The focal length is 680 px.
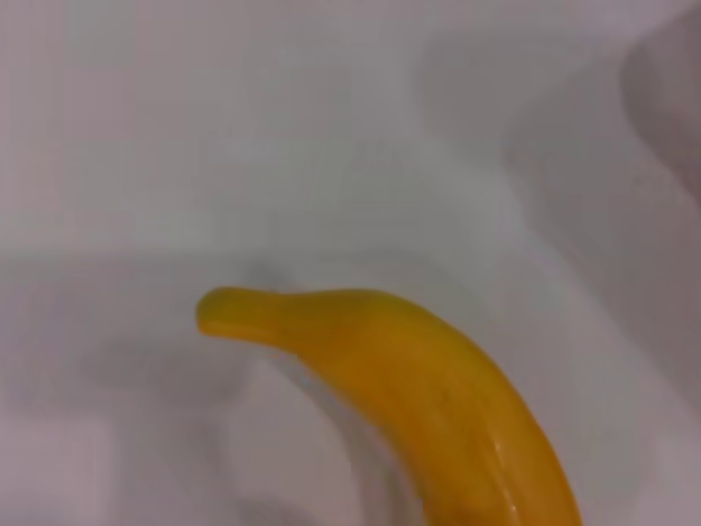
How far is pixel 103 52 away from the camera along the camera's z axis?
229 millimetres

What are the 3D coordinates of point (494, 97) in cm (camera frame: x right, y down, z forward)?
(4.9, -5.7, 23.7)

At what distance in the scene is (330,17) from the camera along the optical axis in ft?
0.781

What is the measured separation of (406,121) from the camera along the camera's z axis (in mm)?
232

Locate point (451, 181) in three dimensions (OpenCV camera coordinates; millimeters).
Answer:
(34, -27, 229)

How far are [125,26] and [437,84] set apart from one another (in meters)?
0.107

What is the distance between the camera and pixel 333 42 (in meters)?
0.236

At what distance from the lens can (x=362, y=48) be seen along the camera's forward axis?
0.237 m

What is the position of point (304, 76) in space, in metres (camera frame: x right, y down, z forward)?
(-0.016, -0.063, 0.232)

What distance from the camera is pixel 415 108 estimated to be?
0.765 feet

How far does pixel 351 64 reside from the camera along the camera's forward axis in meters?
0.235

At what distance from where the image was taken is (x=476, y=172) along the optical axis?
0.230 metres

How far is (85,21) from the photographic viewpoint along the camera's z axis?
231mm

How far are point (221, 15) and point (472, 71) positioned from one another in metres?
0.088

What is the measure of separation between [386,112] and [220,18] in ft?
0.214
